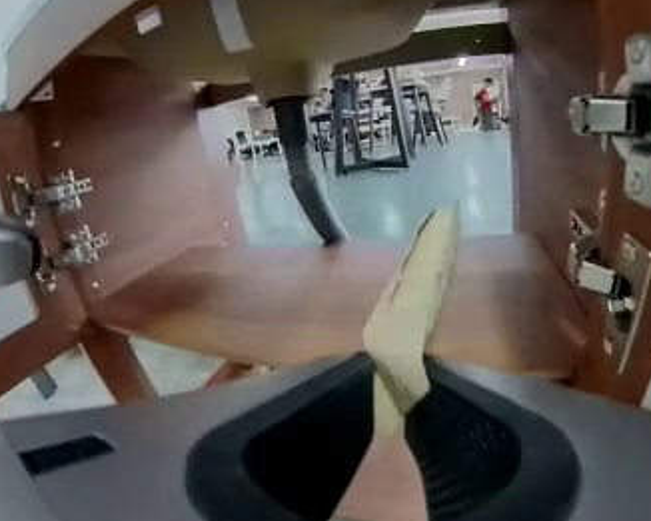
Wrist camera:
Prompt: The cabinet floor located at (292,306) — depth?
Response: Roughly 0.299 metres from the viewpoint.

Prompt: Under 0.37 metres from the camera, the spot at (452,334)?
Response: Yep

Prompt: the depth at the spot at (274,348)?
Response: It's about 0.247 metres away.

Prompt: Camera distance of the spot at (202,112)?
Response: About 0.537 metres.

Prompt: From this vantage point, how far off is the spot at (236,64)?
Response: It's roughly 0.273 metres from the lens.

